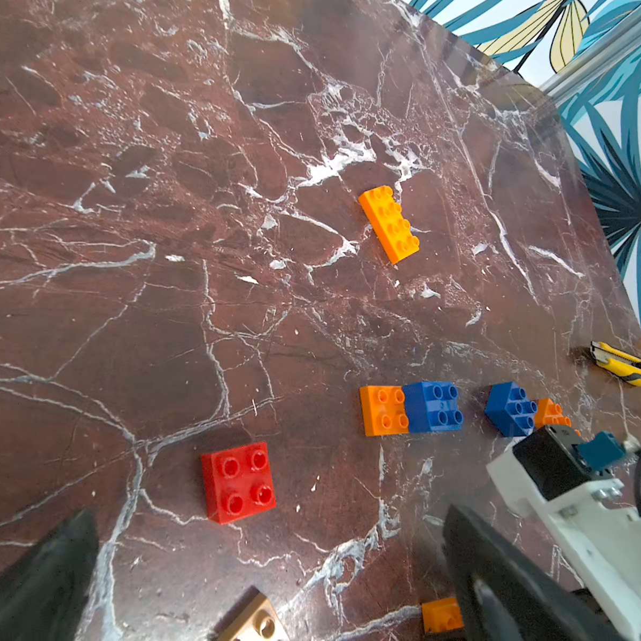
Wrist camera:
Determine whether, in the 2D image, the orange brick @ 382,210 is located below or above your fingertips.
above
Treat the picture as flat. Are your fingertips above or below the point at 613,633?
above
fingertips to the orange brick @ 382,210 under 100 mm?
no
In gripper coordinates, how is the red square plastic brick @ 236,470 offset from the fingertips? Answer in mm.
16 left, 57 down, 67 forward
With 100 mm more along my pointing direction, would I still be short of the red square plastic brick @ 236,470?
no
